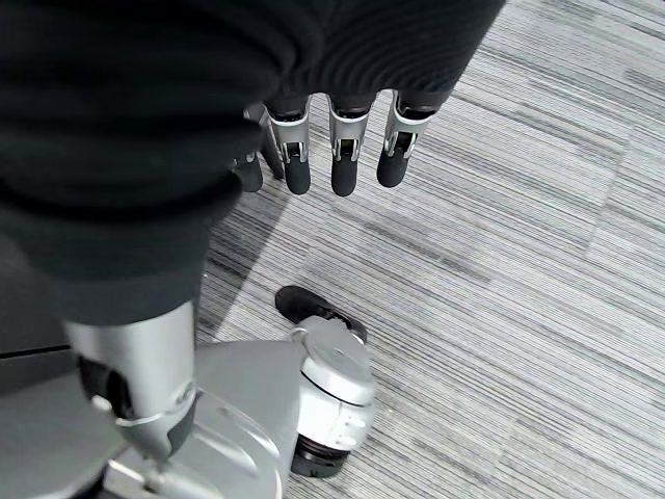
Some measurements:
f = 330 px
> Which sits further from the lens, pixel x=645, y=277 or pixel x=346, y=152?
Pixel x=645, y=277
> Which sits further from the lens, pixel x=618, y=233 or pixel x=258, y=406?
Pixel x=618, y=233
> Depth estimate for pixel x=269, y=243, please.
0.641 metres
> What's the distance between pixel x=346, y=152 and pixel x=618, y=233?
0.649 metres
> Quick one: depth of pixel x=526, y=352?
0.563 metres
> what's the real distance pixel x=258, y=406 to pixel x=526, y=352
0.543 metres
